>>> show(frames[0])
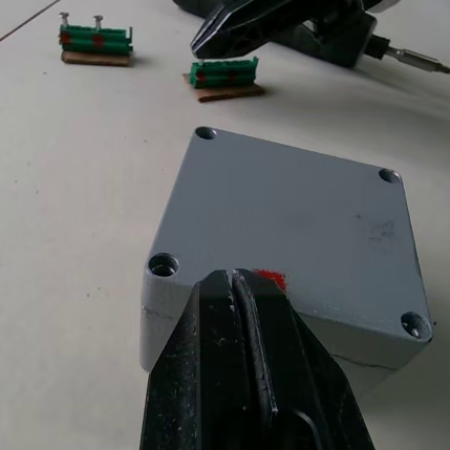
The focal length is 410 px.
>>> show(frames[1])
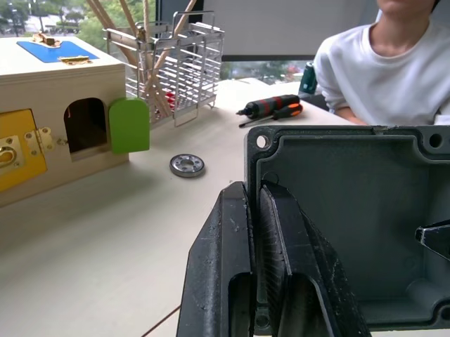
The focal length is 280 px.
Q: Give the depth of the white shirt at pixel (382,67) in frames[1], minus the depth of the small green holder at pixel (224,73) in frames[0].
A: 48.0 centimetres
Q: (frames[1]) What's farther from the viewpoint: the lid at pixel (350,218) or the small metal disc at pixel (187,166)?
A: the small metal disc
